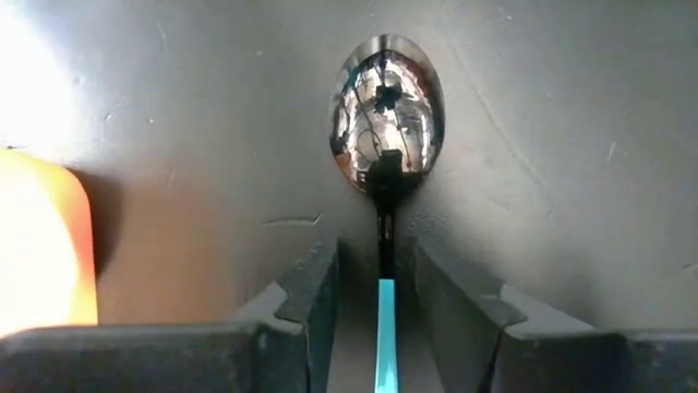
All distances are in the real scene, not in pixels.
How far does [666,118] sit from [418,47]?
72 millimetres

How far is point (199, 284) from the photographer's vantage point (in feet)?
0.374

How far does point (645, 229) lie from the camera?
96mm

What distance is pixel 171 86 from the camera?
0.120 metres

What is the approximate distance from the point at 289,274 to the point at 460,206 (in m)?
0.055

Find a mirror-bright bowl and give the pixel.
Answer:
(384, 115)

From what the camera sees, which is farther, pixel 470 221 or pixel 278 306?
pixel 470 221

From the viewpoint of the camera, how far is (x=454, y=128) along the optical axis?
106mm

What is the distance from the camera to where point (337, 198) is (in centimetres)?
10.9

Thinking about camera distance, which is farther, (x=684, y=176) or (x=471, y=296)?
(x=684, y=176)

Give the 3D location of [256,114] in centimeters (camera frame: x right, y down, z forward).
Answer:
(-2.9, -2.6, 11.5)

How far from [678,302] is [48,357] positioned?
132 millimetres

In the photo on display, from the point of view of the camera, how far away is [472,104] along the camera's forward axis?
105 mm

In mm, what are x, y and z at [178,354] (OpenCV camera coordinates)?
(-17, 16, 35)

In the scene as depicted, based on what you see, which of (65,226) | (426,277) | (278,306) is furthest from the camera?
(65,226)

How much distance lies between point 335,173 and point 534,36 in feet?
0.235

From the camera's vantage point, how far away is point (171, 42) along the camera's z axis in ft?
0.398

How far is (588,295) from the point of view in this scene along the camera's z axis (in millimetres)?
97
